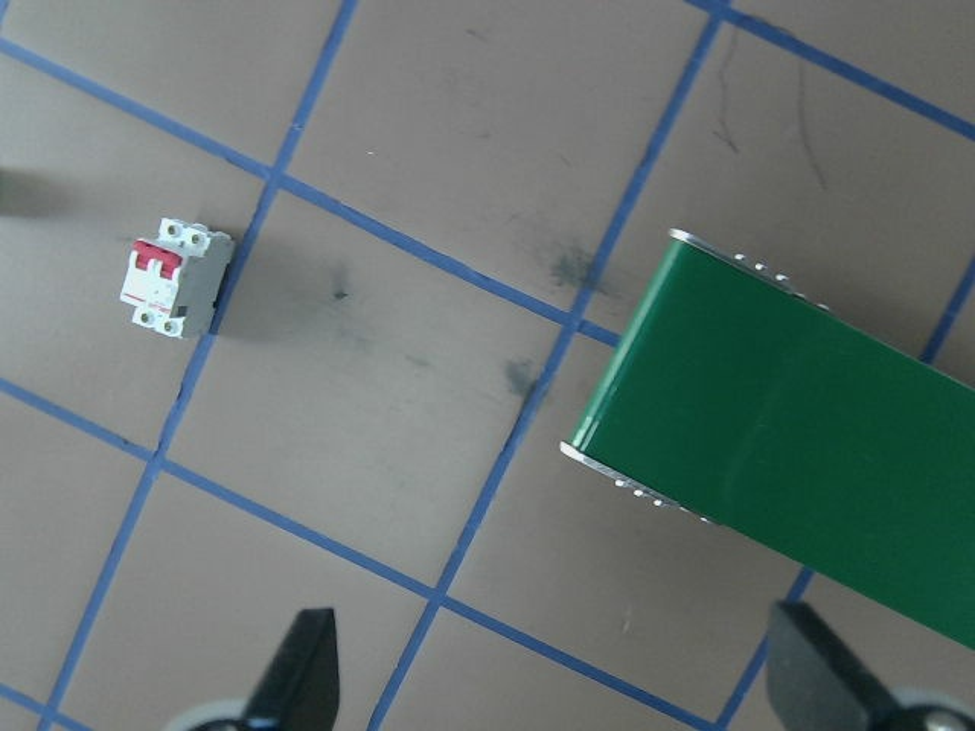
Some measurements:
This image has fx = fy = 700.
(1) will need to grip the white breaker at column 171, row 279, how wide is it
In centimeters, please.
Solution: I'd estimate 6.9 centimeters.
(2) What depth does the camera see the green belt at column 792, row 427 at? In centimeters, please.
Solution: The camera is 45.3 centimeters from the green belt at column 792, row 427.
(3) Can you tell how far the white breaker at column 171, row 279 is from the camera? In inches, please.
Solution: I'd estimate 18.4 inches.
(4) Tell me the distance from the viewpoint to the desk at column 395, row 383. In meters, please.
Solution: Roughly 0.535 meters from the viewpoint.
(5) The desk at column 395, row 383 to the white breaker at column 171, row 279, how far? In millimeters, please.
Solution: The distance is about 170 millimeters.
